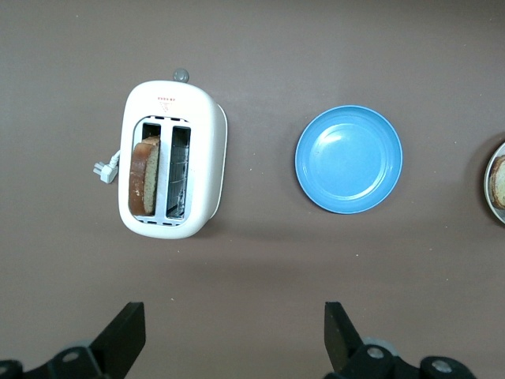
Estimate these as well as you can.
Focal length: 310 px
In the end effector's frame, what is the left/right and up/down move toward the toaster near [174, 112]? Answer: Shift it 98 millimetres to the left and 148 millimetres up.
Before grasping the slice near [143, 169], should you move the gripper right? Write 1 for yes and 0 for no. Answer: 0
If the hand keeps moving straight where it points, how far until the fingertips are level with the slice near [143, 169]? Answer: It's 220 millimetres.
